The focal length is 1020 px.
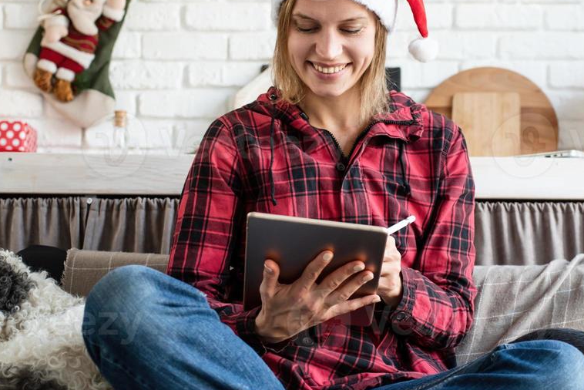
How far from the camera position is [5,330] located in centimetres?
156

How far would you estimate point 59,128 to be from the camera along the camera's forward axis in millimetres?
3026

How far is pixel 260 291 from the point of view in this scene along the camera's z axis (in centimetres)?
142

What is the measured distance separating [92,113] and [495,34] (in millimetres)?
1193

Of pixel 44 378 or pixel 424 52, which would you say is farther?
pixel 424 52

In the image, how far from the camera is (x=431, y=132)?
1.69 m

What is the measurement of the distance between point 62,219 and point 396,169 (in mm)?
951

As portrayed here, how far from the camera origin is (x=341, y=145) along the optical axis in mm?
1675

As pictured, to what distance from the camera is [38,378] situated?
1385 millimetres

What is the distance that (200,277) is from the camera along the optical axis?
1.54m

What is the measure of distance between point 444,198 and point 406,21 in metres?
1.42

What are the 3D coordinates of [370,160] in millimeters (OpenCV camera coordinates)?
(127, -55, 1639)

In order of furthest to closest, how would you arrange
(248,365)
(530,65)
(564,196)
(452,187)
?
(530,65) → (564,196) → (452,187) → (248,365)

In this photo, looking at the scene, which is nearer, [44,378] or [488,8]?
[44,378]

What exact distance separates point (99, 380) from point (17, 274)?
0.28 meters

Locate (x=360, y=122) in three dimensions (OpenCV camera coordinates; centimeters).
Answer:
(11, -12, 169)

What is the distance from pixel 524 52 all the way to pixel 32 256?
1604 mm

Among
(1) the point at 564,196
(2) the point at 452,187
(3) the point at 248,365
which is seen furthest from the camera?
(1) the point at 564,196

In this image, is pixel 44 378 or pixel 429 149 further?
pixel 429 149

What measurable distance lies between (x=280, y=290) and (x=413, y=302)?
0.71 ft

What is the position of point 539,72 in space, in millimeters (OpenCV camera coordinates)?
(724, -357, 2939)

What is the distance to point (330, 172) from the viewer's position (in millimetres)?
1628

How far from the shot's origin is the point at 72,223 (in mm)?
2293
